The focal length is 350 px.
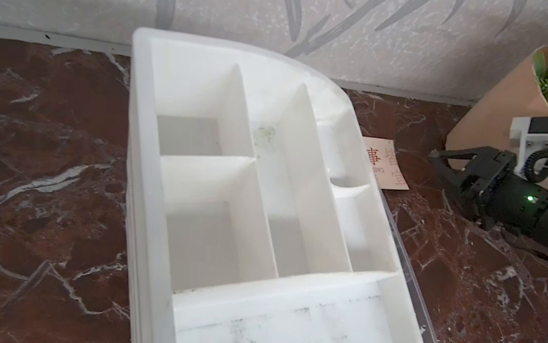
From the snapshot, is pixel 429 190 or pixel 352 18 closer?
pixel 352 18

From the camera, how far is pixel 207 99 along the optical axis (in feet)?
0.768

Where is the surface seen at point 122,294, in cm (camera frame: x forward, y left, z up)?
(36.2, 16.8, -12.7)

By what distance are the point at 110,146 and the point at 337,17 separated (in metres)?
0.385

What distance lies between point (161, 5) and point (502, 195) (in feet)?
1.649

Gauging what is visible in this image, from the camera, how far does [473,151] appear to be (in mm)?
486

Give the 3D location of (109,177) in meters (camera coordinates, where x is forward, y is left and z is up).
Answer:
(0.413, 0.202, -0.008)

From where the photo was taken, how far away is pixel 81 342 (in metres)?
0.327

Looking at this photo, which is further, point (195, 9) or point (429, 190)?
point (429, 190)

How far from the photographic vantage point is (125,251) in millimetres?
382

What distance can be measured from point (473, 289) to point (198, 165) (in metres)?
0.558

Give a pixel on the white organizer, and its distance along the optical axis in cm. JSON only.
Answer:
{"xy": [243, 222], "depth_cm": 20.3}

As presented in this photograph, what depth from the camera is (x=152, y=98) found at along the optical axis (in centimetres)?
17.4

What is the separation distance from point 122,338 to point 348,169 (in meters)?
0.282

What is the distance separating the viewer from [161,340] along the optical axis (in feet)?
0.415

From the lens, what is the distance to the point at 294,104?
25.2cm

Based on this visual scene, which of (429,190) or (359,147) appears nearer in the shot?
(359,147)

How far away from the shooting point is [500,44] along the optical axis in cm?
69.1
